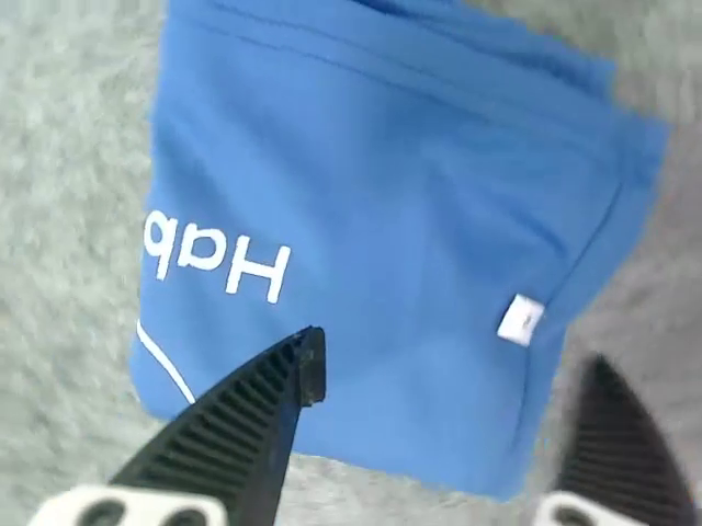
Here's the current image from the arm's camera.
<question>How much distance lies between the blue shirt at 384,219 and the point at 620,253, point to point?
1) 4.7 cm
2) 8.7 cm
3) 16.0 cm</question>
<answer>2</answer>
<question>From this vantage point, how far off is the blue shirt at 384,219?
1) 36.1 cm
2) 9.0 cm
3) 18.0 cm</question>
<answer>3</answer>
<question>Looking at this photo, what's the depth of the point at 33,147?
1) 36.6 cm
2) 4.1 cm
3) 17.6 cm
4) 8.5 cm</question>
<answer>3</answer>
